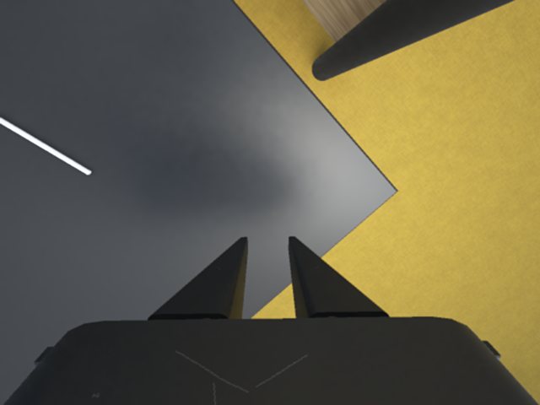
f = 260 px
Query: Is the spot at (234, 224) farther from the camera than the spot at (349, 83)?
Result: no
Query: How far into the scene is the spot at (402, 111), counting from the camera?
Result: about 43.8 inches
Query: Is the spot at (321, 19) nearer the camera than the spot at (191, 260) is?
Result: no
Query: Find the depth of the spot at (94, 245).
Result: about 9.3 inches
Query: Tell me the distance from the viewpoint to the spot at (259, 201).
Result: about 9.1 inches
